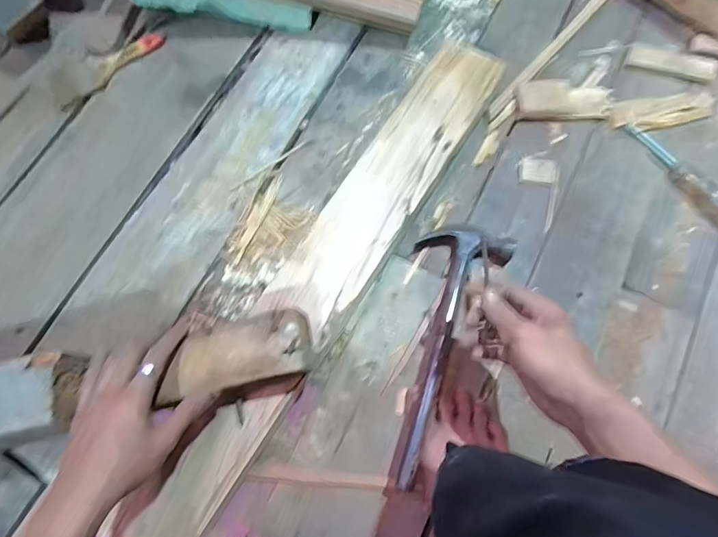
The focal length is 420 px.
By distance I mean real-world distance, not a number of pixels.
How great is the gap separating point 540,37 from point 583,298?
16.34 inches

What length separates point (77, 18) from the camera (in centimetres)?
69.2

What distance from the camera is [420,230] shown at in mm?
594

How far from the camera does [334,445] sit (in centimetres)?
52.8

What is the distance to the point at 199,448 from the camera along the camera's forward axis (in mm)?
475

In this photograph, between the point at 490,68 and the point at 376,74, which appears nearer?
the point at 490,68

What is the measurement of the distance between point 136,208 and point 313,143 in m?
0.277

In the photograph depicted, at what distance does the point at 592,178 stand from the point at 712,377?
0.952ft

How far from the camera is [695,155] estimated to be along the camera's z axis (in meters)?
0.601

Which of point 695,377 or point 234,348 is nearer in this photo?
point 234,348

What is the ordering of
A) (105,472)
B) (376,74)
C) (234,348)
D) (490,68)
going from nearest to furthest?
(105,472), (234,348), (490,68), (376,74)

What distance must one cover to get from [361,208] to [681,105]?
50.8cm

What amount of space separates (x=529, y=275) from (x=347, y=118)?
0.349m

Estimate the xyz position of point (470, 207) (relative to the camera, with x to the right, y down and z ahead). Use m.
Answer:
(0.157, -0.087, 0.594)

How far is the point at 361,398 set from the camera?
53.6cm

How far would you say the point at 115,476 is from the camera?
360mm

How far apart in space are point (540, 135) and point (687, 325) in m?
0.318

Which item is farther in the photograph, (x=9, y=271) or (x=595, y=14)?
(x=595, y=14)

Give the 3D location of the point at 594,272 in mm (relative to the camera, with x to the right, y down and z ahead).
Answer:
(312, 4, 562)

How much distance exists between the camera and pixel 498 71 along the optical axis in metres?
0.589

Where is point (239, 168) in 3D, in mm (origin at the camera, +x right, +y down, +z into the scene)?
(-176, -149, 622)

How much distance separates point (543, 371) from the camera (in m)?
0.367

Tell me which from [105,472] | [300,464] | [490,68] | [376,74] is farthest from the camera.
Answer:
[376,74]
